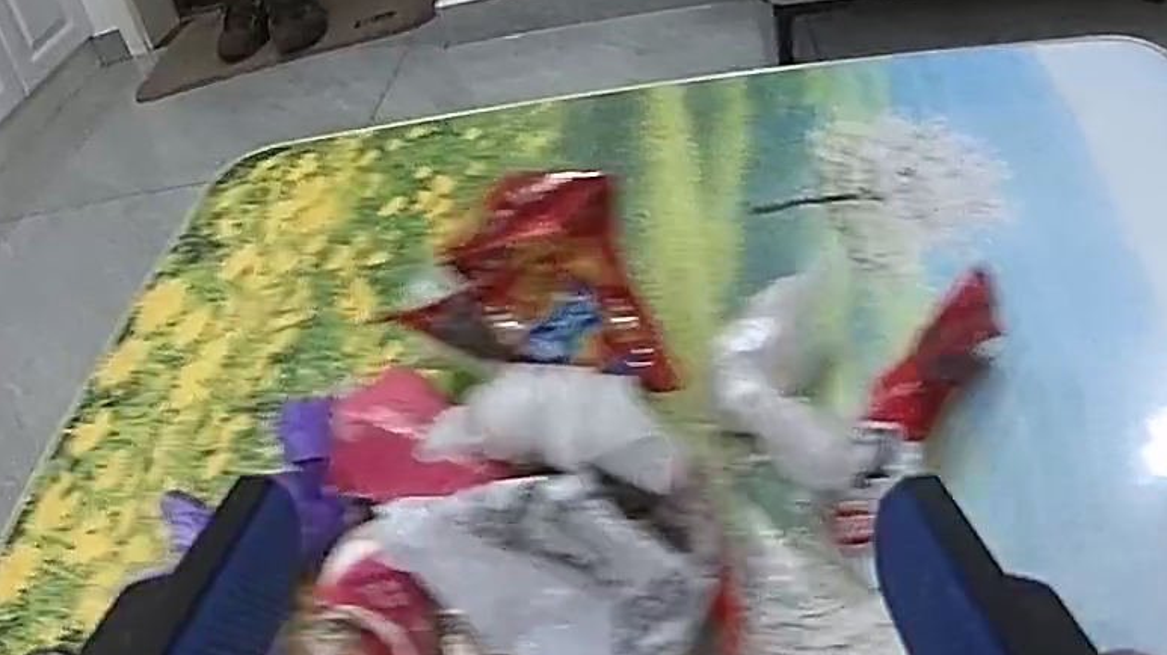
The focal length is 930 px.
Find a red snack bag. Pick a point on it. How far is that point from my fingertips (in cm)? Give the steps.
Where the fingertips would meet: at (588, 479), depth ≈ 13.1 cm
Red snack bag: at (547, 292), depth ≈ 29.0 cm
Ahead = object depth − fingertip depth = 29.0 − 13.1 = 15.9 cm
Right of the fingertips ≈ -1.3 cm
Down from the fingertips ≈ -1.8 cm
Total distance = √(ahead² + right² + down²) = √(15.9² + (-1.3)² + (-1.8)²) = 16.1 cm
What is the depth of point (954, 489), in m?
0.275
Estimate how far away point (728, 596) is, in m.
0.262
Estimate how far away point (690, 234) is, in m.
0.409
